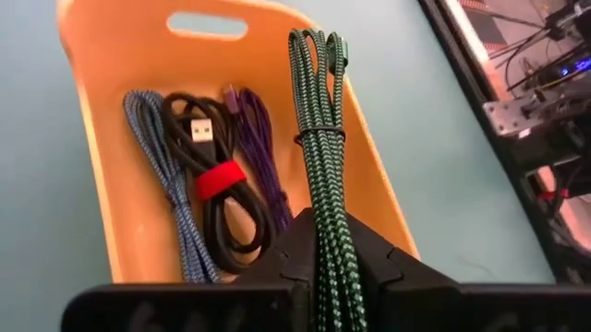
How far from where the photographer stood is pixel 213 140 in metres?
0.20

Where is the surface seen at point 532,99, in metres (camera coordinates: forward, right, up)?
(0.417, 0.331, 0.099)

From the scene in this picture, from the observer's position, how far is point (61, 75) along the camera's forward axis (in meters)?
0.20

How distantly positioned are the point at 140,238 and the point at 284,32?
160 millimetres

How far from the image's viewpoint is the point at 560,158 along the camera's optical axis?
37.6 centimetres

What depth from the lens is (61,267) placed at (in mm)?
166

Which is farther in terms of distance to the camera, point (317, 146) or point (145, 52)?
point (145, 52)

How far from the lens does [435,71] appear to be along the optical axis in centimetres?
41.4

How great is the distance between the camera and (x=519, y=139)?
39.6cm

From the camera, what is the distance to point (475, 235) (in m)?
0.34

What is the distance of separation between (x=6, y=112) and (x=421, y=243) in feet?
1.09

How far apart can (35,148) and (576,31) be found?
3.124 ft

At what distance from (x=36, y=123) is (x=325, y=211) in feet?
0.64

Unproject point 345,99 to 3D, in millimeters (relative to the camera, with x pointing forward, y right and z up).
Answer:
(190, 30, 44)

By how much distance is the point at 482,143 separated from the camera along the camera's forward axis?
0.42 m

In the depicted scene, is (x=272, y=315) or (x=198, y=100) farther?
(x=198, y=100)

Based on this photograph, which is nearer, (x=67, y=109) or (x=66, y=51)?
(x=66, y=51)
